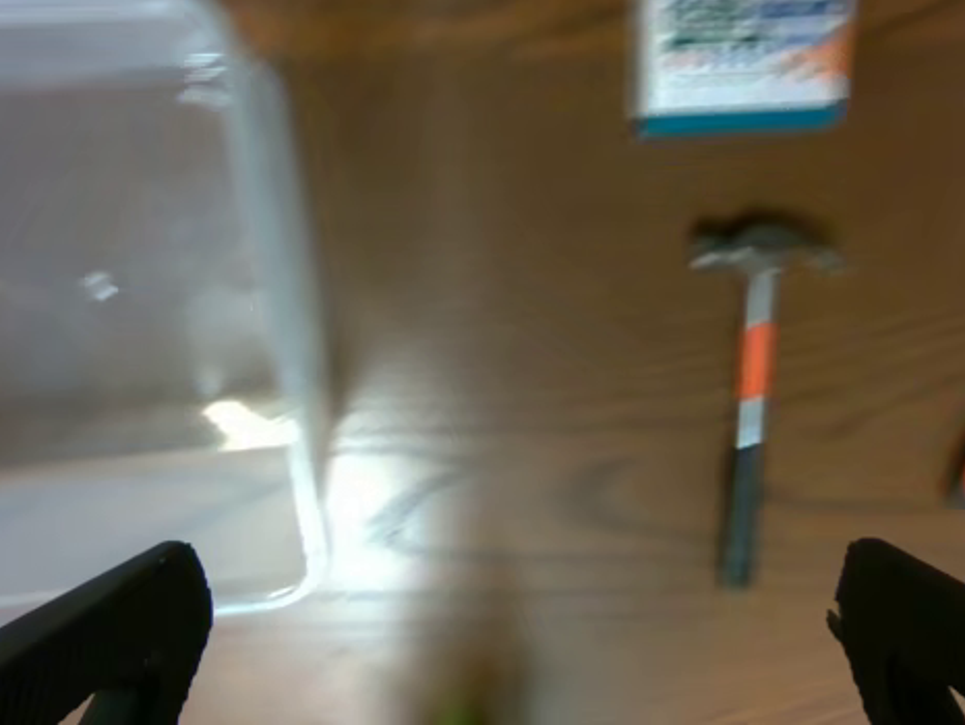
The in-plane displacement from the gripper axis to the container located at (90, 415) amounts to 18.6 cm to the left and 7.7 cm down.
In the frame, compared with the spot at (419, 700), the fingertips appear higher.
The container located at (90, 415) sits 27.1 cm from the gripper's fingertips.
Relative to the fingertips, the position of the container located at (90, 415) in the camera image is higher.
